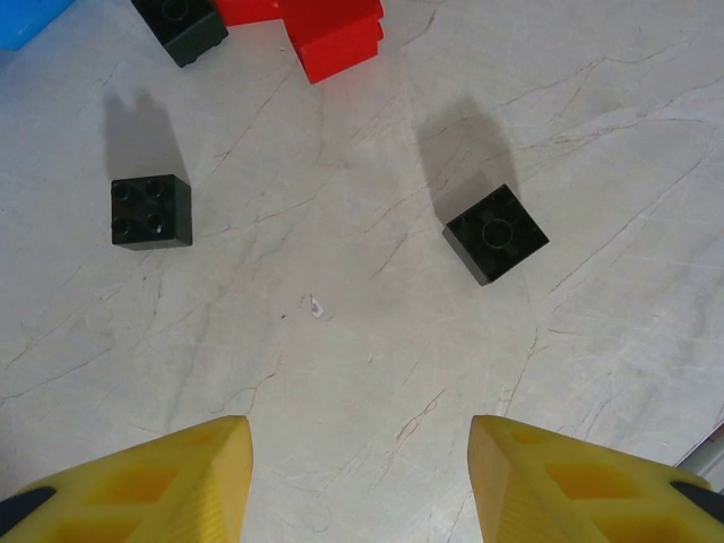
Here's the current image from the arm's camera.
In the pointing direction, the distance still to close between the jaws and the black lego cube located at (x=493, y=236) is 11.2 centimeters.
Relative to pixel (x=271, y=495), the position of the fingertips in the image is higher.
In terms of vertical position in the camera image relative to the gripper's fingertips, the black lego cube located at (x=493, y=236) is further up.
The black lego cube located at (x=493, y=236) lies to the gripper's right.
